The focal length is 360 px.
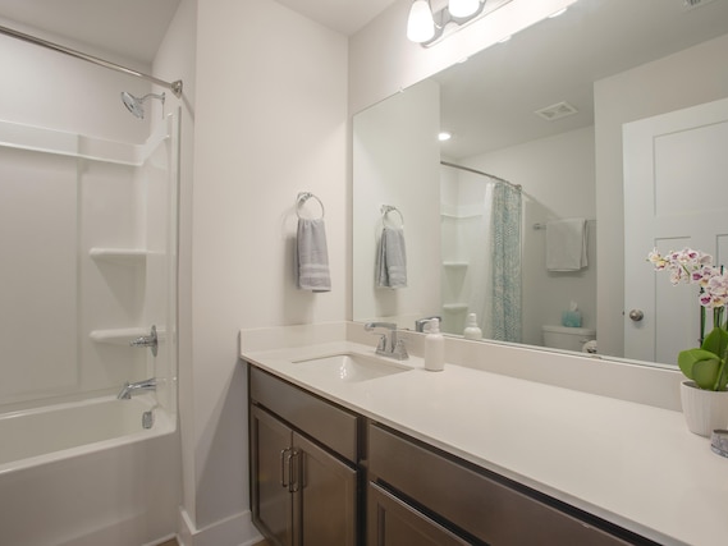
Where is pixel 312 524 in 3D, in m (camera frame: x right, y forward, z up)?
(-0.17, 1.21, -0.84)

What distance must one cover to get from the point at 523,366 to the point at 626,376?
0.30m

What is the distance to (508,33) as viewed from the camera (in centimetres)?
130

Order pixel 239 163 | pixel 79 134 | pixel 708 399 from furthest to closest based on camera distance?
pixel 79 134 → pixel 239 163 → pixel 708 399

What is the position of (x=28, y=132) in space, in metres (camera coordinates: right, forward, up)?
(-1.85, 2.04, 0.78)

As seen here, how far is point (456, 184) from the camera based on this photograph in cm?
153

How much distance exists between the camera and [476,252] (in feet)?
4.88

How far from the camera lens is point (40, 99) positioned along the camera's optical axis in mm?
2109

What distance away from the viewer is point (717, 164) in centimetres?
90

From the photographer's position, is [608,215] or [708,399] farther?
[608,215]

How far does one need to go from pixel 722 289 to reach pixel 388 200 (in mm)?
1372

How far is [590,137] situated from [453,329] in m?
0.86

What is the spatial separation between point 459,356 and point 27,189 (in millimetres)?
2471

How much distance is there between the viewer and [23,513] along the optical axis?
1.36 metres

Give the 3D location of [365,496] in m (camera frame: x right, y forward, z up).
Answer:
(0.00, 1.01, -0.63)

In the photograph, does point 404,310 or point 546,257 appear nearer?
point 546,257

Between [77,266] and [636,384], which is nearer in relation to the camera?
[636,384]

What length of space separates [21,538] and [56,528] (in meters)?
0.10

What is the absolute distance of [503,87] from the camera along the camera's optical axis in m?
1.38

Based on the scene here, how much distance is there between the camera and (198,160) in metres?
1.56

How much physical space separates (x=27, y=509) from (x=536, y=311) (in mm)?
2004

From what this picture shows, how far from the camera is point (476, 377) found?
127 centimetres

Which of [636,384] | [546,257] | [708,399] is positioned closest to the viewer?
[708,399]
